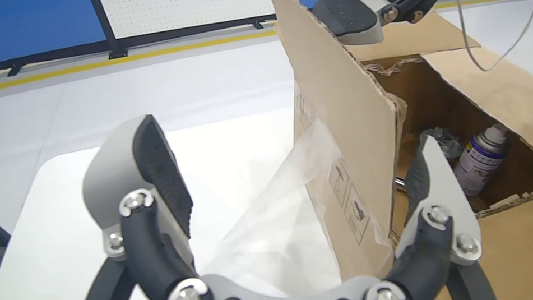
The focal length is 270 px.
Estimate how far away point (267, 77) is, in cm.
180.7
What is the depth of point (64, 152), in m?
1.294
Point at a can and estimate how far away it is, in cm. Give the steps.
Position in the image: (481, 158)
Edge pixels: (465, 148), (497, 169)
Apparent size = √((497 − 465)² + (169 − 148)²) = 38 px
Physical size ≈ 4.5 cm
Distance = focal length × physical size ÷ apparent size = 270 × 4.5 ÷ 38 = 32.0 cm
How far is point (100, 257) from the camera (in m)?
0.322
